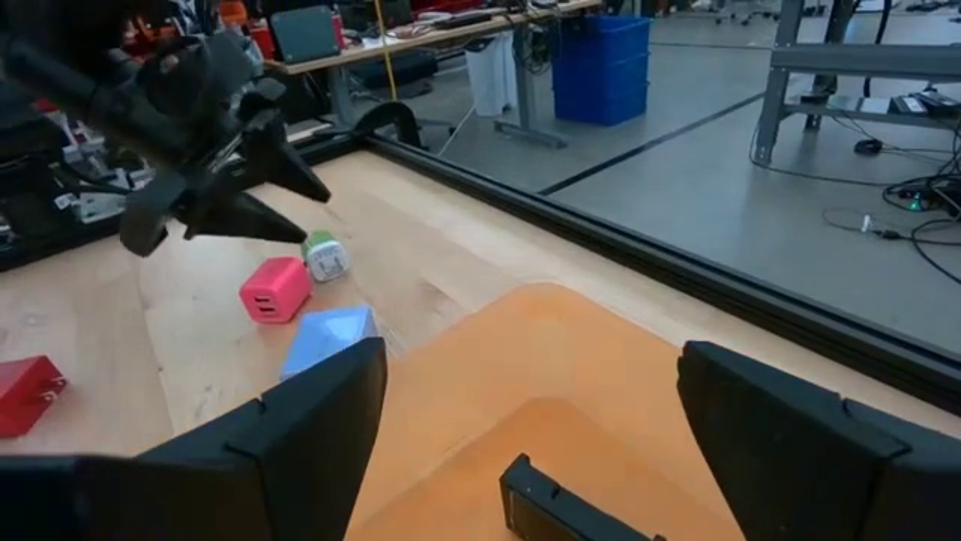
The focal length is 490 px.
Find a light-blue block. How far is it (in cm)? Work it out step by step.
Position in the image: (332, 329)
Opposite edges: (290, 349), (371, 310)
Span in pixels = √((371 - 290)² + (349 - 310)²) = 90 px
Real span ≈ 5.2 cm
Distance = focal length × real span / span in pixels = 490 × 5.2 / 90 = 28.3 cm
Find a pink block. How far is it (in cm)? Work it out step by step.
Position in the image: (275, 290)
Opposite edges: (251, 317), (303, 265)
Span in pixels = √((303 - 251)² + (317 - 265)²) = 74 px
Real span ≈ 5.2 cm
Distance = focal length × real span / span in pixels = 490 × 5.2 / 74 = 34.4 cm
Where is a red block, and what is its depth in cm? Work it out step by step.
Position in the image: (32, 377)
Opposite edges: (33, 358), (33, 424)
Span in pixels = 424 - 358 = 66 px
Real span ≈ 4.1 cm
Distance = focal length × real span / span in pixels = 490 × 4.1 / 66 = 30.4 cm
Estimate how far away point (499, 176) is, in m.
2.708
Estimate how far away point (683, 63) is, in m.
4.113
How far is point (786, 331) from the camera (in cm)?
28.5
